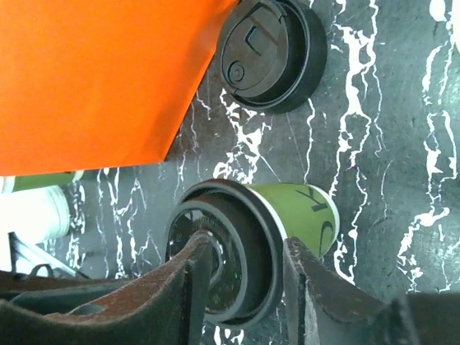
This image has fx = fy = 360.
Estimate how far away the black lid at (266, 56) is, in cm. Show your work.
Actual size ≈ 8.4 cm
Edge pixels: (218, 56), (325, 56)
Size in the image = 325 - 218 = 107 px
Distance = focal length × actual size / size in the image = 360 × 8.4 / 107 = 28.3 cm
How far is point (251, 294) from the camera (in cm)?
19.3
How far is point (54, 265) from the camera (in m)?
0.647
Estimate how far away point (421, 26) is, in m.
0.230
